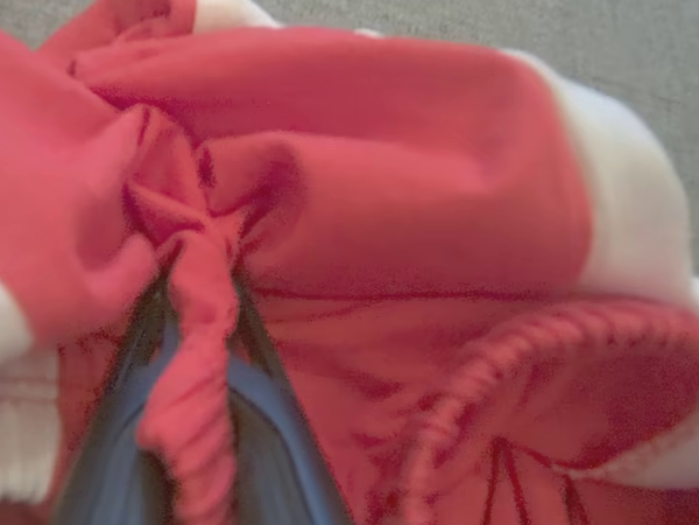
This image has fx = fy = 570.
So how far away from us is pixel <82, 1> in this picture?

10.9cm.

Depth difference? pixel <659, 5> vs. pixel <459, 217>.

7.5cm.

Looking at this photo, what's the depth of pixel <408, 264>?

9.3cm.

